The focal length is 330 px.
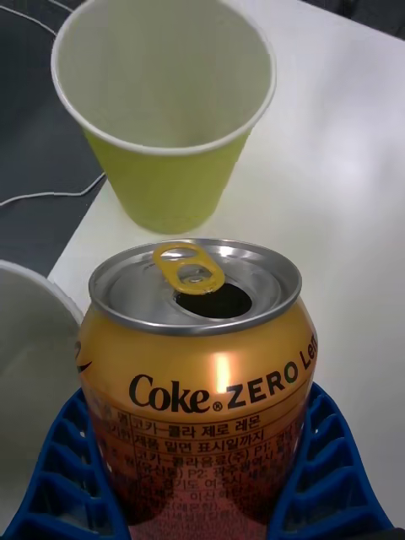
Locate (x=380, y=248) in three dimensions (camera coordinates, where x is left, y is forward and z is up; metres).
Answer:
(-0.292, 0.535, 0.038)

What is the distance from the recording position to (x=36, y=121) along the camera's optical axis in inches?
56.66

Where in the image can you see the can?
(194, 372)

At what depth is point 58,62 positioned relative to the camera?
0.296 meters

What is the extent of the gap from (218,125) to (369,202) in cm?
29.6

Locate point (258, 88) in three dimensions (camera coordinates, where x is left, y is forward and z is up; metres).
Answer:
(-0.059, 0.337, 0.188)

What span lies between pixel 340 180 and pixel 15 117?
4.791ft

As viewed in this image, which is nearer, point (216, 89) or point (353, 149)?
point (216, 89)

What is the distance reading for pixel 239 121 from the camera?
0.398 metres

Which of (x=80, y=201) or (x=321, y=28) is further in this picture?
(x=80, y=201)

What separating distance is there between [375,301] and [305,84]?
0.427 metres

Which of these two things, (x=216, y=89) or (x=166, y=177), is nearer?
(x=166, y=177)

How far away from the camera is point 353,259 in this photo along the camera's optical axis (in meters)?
0.524

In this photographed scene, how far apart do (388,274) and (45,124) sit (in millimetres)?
1489

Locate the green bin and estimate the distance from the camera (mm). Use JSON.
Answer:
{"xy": [160, 126], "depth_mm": 482}

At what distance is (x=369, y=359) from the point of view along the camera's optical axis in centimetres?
47.8

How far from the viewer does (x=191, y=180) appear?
1.079ft

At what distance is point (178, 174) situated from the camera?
309 mm

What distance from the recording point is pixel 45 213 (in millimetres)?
1293
